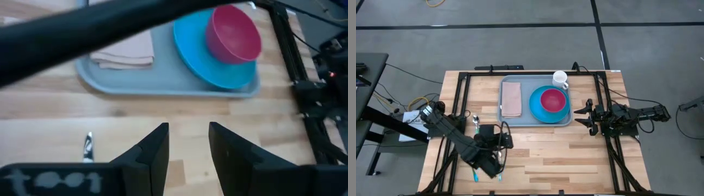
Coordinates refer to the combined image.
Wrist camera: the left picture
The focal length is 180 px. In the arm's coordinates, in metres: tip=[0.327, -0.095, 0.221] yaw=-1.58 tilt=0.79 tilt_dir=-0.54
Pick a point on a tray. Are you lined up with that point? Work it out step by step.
Tray: at (162, 81)
Where the gripper would land if lowered straight down: (120, 147)
Offset right in the picture ≈ 0.078 m
Offset up in the picture ≈ 0.141 m
Picture right, in the arm's axes = (cos(yaw), sin(yaw)) = (cos(-1.58), sin(-1.58)) = (-0.009, -1.000)
Picture up, in the arm's axes = (-sin(yaw), cos(yaw)) = (1.000, -0.009)
Move = offset right × picture right + offset up × picture up = 0.078 × (-0.009, -1.000) + 0.141 × (1.000, -0.009) = (0.140, -0.079) m
Goal = tip + move = (0.327, -0.095) + (0.140, -0.079) = (0.467, -0.174) m
Length of the move = √(0.140² + (-0.079)²) = 0.161 m
Lined up (within 0.02 m)? 0.161 ≥ 0.02, so no
